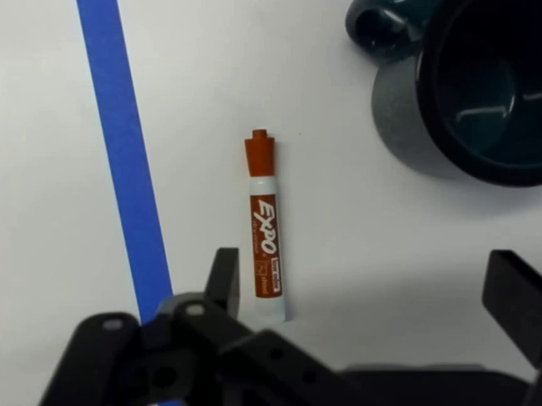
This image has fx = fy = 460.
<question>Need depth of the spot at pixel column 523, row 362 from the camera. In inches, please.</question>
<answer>12.2</answer>
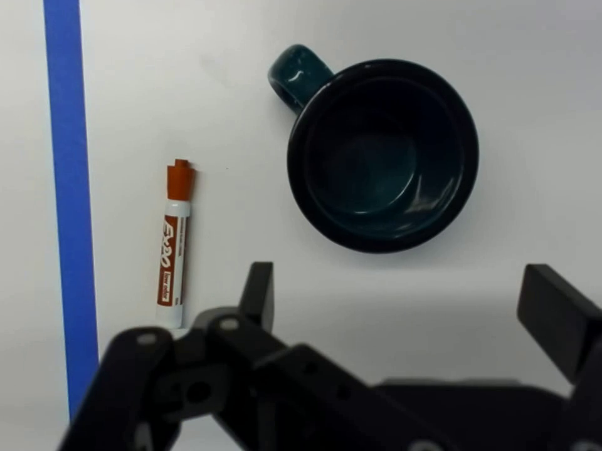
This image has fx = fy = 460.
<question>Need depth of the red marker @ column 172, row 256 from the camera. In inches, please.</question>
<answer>12.6</answer>
